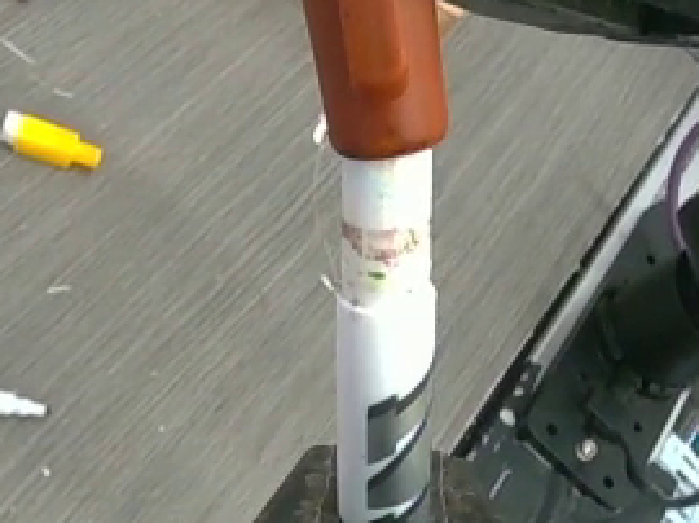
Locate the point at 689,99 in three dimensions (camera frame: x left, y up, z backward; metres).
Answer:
(-0.229, 0.108, -0.684)

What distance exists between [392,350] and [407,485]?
0.02 meters

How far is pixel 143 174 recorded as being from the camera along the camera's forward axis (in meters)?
0.46

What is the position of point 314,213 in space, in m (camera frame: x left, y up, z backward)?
(0.016, 0.022, -0.497)

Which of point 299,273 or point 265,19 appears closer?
point 299,273

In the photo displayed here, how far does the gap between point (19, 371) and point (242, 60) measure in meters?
0.20

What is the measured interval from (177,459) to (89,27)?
0.21 metres

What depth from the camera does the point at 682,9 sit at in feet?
0.34

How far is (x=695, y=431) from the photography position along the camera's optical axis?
55.3 centimetres

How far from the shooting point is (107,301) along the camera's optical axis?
42.7cm

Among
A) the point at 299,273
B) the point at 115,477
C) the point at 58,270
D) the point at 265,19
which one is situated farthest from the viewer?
the point at 265,19

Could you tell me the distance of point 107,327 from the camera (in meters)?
0.42

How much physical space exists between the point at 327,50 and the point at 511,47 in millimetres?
553

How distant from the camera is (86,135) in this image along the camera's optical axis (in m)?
0.46

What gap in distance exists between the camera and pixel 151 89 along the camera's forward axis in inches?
19.10

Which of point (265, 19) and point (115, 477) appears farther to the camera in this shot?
point (265, 19)

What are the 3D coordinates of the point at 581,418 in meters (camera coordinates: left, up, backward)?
(-0.118, -0.080, -0.506)

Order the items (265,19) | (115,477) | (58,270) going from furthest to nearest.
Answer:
1. (265,19)
2. (58,270)
3. (115,477)

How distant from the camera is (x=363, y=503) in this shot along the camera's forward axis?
0.344ft

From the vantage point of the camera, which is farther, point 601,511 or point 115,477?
point 601,511

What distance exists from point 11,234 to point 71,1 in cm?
12.7

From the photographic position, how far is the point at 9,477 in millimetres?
378

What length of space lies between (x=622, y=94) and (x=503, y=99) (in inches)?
3.95
